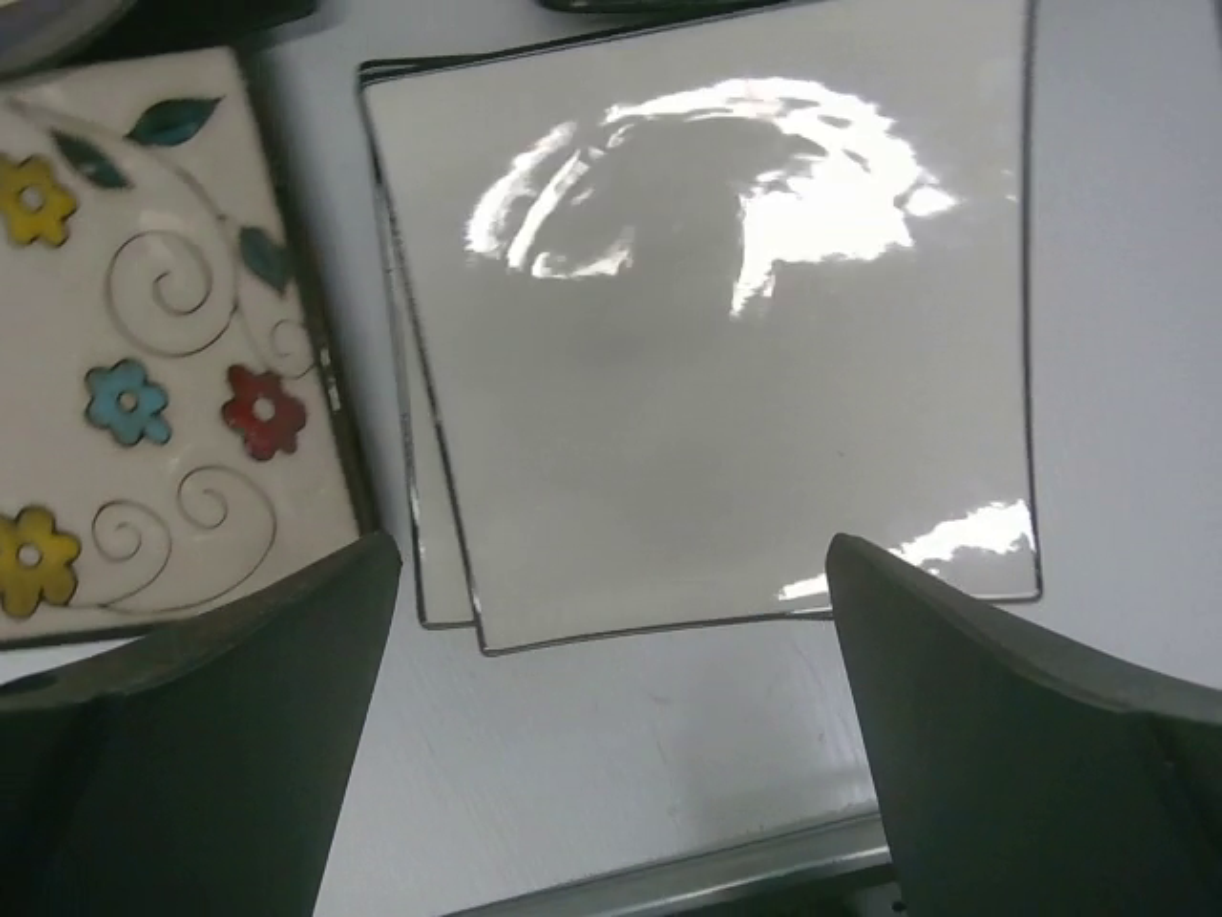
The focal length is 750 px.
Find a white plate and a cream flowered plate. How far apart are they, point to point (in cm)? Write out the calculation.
White plate: pixel (715, 253), depth ≈ 27.4 cm
Cream flowered plate: pixel (172, 469), depth ≈ 30.1 cm
Offset in the image plane ≈ 23.1 cm
Depth offset = 30.1 - 27.4 = 2.7 cm
Straight-line distance = √(offset in the image plane² + depth offset²) = √(23.1² + 2.7²) = 23.3 cm
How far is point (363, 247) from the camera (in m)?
0.28
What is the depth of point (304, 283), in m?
0.27
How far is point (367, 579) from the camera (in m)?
0.13
